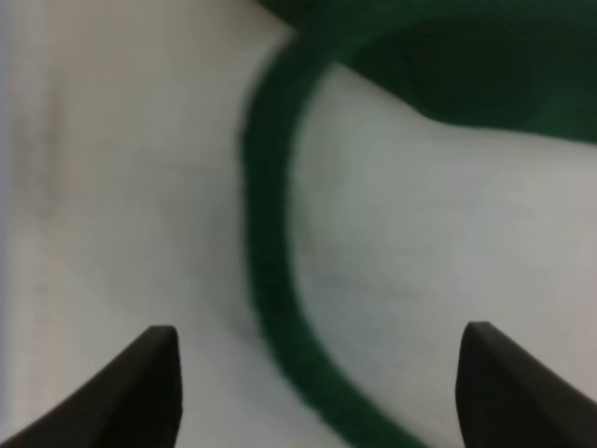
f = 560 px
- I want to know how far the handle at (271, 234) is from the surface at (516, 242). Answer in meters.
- 0.100 m
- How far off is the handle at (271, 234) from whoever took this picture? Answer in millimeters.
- 229 mm
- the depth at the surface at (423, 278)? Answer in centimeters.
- 23.6 cm
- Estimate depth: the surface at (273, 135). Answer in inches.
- 8.5 in
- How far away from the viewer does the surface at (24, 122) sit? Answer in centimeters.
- 21.8 cm
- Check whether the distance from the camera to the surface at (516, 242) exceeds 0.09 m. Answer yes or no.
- yes
